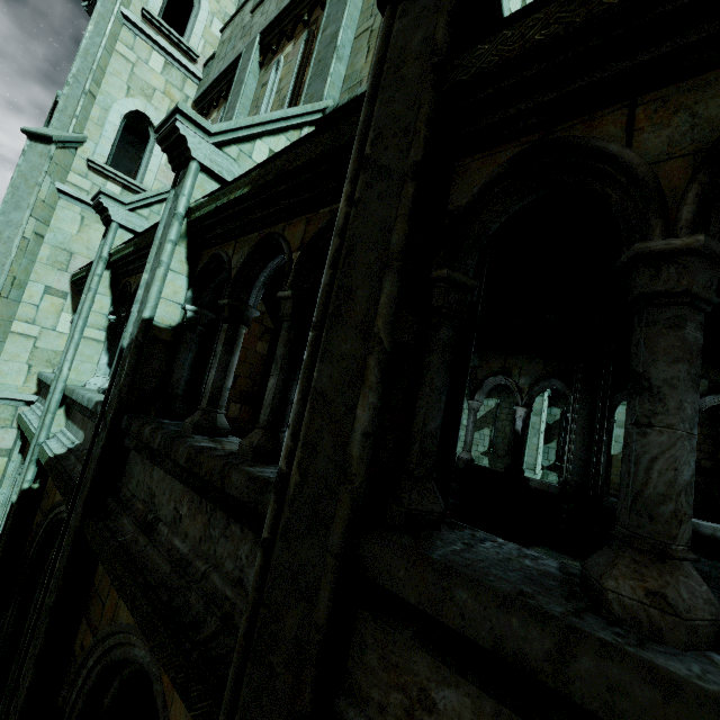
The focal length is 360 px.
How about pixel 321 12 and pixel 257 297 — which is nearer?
pixel 257 297

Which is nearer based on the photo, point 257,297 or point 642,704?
point 642,704

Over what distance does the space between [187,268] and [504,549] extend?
4.02m

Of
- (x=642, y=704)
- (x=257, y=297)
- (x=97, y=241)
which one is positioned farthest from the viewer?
(x=97, y=241)

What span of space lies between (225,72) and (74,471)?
9.71 m

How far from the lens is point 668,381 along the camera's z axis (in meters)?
1.21

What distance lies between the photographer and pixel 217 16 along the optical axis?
10.7m

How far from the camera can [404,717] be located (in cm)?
133

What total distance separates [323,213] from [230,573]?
2528 mm

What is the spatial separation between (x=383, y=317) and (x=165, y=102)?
11988 mm

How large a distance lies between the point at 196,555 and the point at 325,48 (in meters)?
6.92

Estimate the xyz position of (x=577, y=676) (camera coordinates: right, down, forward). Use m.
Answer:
(0.56, 0.82, 0.93)

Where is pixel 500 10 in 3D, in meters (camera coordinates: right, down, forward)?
(0.82, -2.03, 2.10)

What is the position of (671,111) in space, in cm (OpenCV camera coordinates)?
(119, -95, 137)

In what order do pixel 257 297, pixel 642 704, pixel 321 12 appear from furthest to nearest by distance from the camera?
pixel 321 12 > pixel 257 297 > pixel 642 704

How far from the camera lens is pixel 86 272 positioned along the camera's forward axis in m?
7.40

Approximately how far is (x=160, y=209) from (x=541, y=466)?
17.3 meters

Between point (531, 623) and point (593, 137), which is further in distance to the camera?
point (593, 137)

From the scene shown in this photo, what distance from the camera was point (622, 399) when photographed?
5.93m

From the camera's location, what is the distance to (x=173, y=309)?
13.0 feet

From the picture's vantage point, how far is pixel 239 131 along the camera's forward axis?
4309 mm

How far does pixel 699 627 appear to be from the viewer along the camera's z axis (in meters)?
1.01

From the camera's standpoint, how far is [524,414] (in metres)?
6.79
